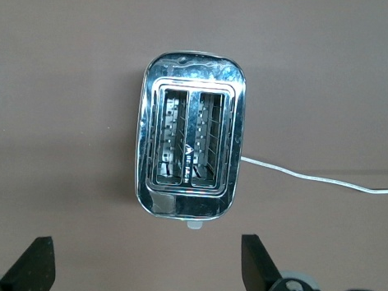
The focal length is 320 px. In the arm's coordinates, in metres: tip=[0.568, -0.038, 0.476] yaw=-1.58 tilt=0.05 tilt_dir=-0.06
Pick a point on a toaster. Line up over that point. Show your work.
Toaster: pixel (191, 136)
Going straight down, the gripper lands at: (158, 153)
Error right in the image ≈ 0.048 m
Error up in the image ≈ 0.023 m
Image right, in the arm's axes = (cos(yaw), sin(yaw)) = (cos(-1.58), sin(-1.58)) = (-0.009, -1.000)
Image up, in the arm's axes = (-sin(yaw), cos(yaw)) = (1.000, -0.009)
Move = error right · image right + error up · image up = 0.048 · (-0.009, -1.000) + 0.023 · (1.000, -0.009) = (0.023, -0.048) m
Goal = tip + move = (0.568, -0.038) + (0.023, -0.048) = (0.591, -0.086) m
Length of the move = √(0.023² + (-0.048)²) = 0.053 m
Lined up before moving (within 0.02 m)? 0.053 ≥ 0.02, so no
